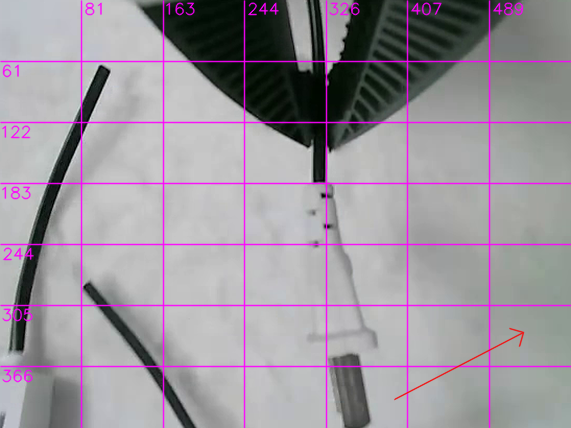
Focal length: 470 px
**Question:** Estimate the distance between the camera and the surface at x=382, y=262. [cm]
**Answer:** 19.9

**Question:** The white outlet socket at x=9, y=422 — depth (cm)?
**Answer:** 17.3

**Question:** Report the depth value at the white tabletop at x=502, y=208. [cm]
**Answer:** 21.0

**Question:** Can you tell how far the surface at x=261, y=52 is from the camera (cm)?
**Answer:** 9.9

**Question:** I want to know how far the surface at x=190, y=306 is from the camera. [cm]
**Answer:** 19.4

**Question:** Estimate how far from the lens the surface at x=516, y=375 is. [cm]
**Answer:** 18.0

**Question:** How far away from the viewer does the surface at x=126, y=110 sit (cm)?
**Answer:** 23.0

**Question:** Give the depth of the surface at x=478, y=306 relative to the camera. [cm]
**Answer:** 19.1

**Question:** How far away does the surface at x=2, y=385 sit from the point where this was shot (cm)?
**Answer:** 17.9

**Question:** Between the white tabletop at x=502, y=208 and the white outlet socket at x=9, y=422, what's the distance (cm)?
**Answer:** 21.5

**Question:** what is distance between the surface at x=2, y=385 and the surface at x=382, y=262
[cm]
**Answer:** 15.3

